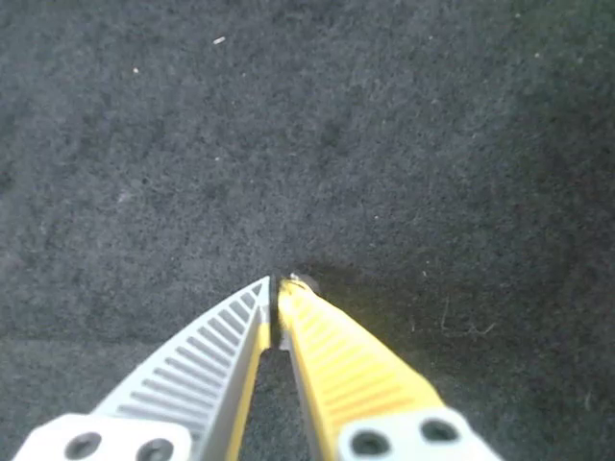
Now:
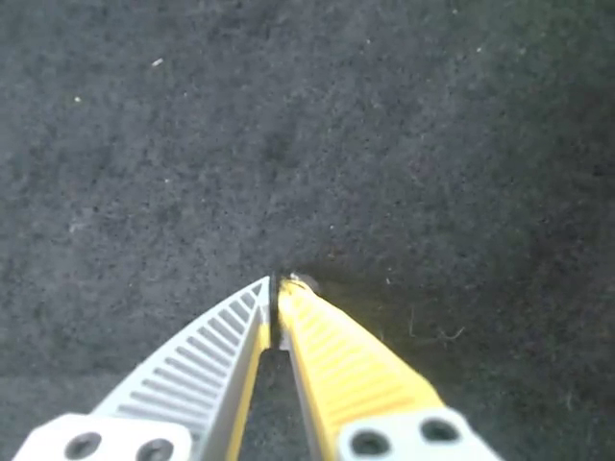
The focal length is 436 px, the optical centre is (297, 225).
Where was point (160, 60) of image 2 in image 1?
[222, 39]
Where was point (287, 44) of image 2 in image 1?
[350, 33]
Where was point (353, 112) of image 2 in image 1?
[408, 106]
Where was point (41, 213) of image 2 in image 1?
[89, 181]
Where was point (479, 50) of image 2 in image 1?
[537, 55]
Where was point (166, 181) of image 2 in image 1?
[217, 159]
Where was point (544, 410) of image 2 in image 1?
[562, 408]
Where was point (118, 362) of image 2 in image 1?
[153, 333]
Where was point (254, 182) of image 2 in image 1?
[304, 167]
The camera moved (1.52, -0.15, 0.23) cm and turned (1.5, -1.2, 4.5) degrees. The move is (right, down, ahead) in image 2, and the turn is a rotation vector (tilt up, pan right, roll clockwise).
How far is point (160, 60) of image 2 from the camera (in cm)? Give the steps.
Same point in image 1: (222, 39)
Lens distortion: small
Corrected for the turn = (222, 39) rotated by (-1.5, 1.2, -4.5) degrees = (218, 59)
Shift in x = 218 - 160 = 58 px
Pixels from centre = 218 - 297 = -79 px
Depth = (focal length * move right - pixels from centre * move ahead) / shift = (436 * 1.52 - (-79) * 0.23) / 58 = (662.72 - (-18.17)) / 58 = 680.89 / 58 = 11.7 cm
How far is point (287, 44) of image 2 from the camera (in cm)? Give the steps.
Same point in image 1: (350, 33)
Lens distortion: small
Corrected for the turn = (350, 33) rotated by (-1.5, 1.2, -4.5) degrees = (344, 42)
Shift in x = 344 - 287 = 57 px
Pixels from centre = 344 - 297 = 47 px
Depth = (focal length * move right - pixels from centre * move ahead) / shift = (436 * 1.52 - 47 * 0.23) / 57 = (662.72 - 10.81) / 57 = 651.91 / 57 = 11.4 cm
